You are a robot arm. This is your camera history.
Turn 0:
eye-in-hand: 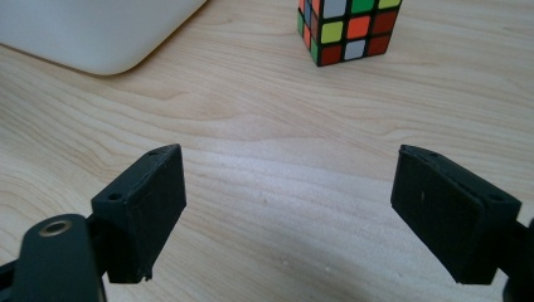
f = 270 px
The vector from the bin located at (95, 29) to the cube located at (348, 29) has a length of 17cm.
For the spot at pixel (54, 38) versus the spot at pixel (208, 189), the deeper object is the spot at pixel (54, 38).
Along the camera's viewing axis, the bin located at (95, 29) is 18cm out.
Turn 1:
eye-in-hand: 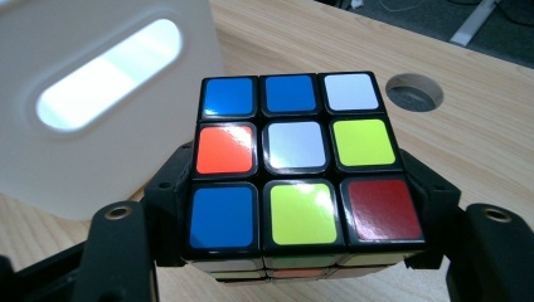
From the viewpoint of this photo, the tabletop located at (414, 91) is 27cm away.
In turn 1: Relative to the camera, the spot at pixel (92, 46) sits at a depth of 12cm.
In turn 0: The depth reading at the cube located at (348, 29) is 19cm.
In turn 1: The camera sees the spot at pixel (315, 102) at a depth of 9cm.
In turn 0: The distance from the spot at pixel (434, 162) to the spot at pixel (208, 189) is 12cm.
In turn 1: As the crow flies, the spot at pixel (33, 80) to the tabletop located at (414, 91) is 29cm.
